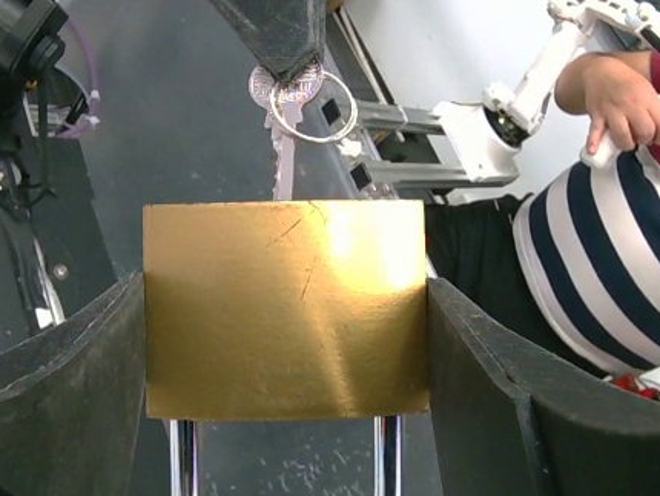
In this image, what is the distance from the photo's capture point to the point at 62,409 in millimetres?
87

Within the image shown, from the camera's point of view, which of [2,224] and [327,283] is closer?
[327,283]

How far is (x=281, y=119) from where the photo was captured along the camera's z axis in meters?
0.156

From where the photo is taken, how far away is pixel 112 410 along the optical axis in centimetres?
10.9

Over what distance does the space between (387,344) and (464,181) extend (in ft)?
2.996

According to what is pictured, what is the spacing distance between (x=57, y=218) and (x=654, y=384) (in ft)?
2.916

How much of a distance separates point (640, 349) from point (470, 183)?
36.4 centimetres

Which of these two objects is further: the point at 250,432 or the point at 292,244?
the point at 250,432

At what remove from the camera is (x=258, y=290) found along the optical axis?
0.135 meters

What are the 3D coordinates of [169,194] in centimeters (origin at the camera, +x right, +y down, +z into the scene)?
(-16.5, -5.6, 61.5)

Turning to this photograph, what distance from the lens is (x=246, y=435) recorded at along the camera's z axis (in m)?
0.546

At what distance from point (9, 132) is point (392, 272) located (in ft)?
1.622

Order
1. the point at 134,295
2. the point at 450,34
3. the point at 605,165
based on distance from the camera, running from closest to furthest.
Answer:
the point at 134,295 < the point at 605,165 < the point at 450,34

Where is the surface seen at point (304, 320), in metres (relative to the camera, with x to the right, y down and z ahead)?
(-0.006, 0.016, 0.136)

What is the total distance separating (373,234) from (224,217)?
0.111 ft

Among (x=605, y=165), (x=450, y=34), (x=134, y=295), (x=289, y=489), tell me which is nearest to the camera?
(x=134, y=295)

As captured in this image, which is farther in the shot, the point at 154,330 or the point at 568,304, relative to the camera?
the point at 568,304

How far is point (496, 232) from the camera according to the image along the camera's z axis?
1.065 meters

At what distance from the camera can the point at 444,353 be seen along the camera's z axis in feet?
0.398

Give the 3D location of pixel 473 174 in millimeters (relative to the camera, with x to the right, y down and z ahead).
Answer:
(243, -126, 1020)

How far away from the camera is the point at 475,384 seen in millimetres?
100

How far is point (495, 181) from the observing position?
105.1cm

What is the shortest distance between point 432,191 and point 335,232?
879 millimetres
